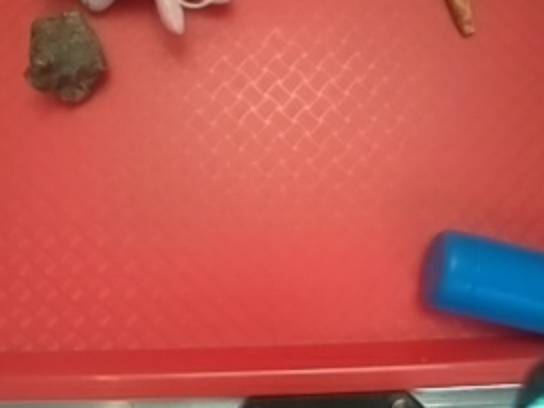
The estimated distance from the spot at 139,393 to the red textured plastic tray at 271,233 is 3.5 inches.
From the lens, the spot at 415,371 is about 10.6 inches away.
In camera coordinates, the red textured plastic tray at 271,233 has a depth of 11.5 inches.
The distance from the camera to the spot at 403,105 is 11.7 inches.
The spot at 403,105 and the spot at 415,371 sit about 4.6 inches from each other.
